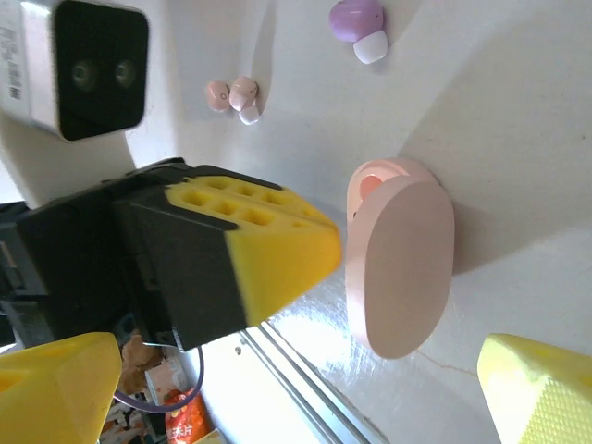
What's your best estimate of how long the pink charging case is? ~69 millimeters
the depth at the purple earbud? ~128 millimeters
